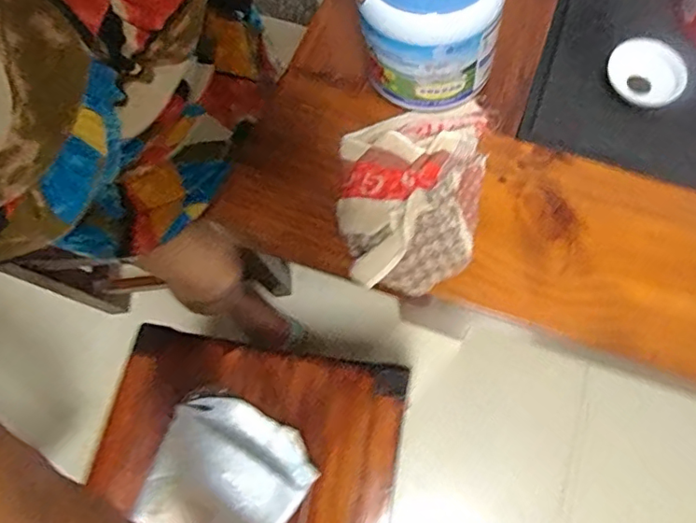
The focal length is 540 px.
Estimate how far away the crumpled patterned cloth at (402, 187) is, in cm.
53.9
